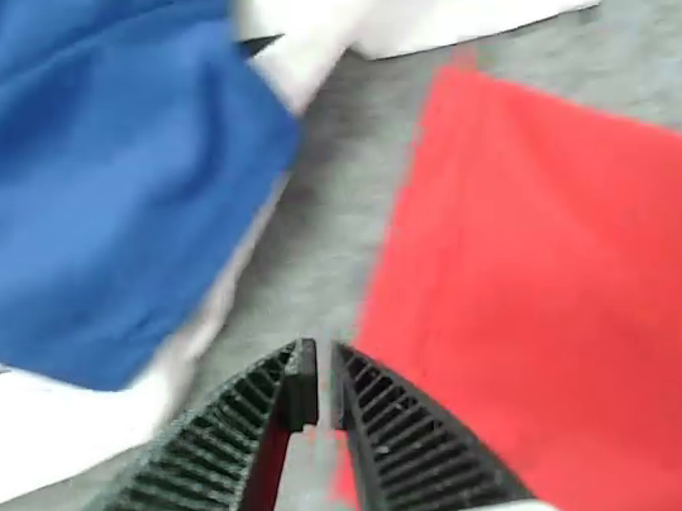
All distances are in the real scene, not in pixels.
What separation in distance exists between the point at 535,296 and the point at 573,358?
2.5 centimetres

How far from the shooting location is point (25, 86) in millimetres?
158

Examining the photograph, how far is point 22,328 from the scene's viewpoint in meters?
0.169

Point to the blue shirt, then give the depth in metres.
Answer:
[90,154], 0.168 metres

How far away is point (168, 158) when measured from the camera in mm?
170

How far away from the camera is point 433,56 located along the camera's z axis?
0.724 feet

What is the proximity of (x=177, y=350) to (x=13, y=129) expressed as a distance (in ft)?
0.283

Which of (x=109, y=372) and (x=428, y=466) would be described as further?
(x=109, y=372)

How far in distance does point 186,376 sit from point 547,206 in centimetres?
14.5

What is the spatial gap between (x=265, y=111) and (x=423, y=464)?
0.392 feet

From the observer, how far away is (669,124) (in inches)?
8.33

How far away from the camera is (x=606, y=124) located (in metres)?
0.213

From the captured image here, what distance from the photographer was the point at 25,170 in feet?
0.544

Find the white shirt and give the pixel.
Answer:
[457,3]

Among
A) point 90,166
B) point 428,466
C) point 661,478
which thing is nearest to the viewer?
point 428,466

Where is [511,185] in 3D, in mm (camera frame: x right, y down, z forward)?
(63, -26, 213)

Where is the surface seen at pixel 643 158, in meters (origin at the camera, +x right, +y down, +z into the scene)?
(0.110, -0.035, 0.211)

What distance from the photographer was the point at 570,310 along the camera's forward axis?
0.677 feet

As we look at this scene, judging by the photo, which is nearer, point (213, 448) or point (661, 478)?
point (213, 448)
